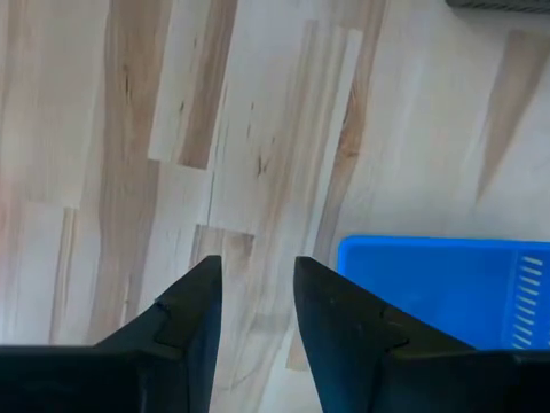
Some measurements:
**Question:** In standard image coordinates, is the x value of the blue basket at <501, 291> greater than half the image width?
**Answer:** yes

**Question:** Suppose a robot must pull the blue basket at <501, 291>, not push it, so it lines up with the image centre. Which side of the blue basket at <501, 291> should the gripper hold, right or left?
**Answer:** left

